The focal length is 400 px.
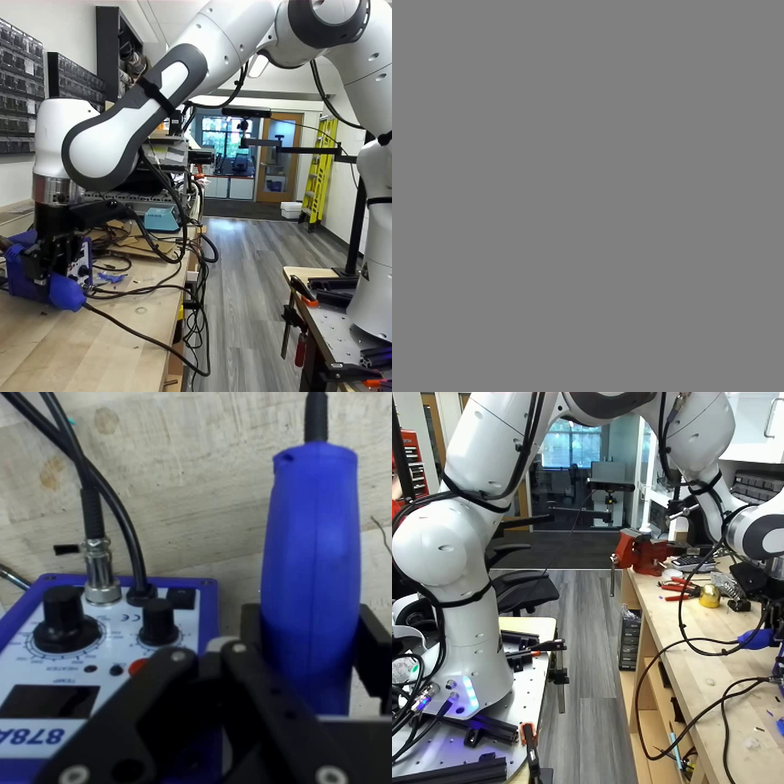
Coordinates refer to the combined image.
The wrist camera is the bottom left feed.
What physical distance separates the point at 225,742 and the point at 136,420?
6.13 inches

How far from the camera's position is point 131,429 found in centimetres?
20.3

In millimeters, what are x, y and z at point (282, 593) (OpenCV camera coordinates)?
(31, 2, 139)

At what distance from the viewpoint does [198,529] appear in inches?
8.84

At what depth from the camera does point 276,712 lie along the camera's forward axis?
8.8 centimetres

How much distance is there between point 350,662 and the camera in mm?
145

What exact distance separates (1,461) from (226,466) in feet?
0.38

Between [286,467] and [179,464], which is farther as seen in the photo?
[179,464]

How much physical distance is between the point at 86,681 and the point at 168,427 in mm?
127

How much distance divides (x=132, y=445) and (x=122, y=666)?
4.42 inches

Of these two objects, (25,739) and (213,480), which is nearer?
(25,739)

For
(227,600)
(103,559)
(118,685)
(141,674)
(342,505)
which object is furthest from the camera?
(227,600)

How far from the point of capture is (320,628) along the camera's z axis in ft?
0.45

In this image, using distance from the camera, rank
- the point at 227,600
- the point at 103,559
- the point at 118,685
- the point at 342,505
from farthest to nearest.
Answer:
the point at 227,600 → the point at 103,559 → the point at 118,685 → the point at 342,505

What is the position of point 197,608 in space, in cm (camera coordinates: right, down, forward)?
(0.1, 1.0, 20.0)

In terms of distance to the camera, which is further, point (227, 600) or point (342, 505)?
point (227, 600)

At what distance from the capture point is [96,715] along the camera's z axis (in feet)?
0.32

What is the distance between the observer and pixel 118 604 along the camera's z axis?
0.670 feet

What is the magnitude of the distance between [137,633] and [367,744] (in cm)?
11.7

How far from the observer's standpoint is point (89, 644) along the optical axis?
0.584 feet

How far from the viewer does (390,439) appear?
0.648 ft

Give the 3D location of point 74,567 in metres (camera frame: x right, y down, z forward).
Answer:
(-0.070, -0.012, 0.238)
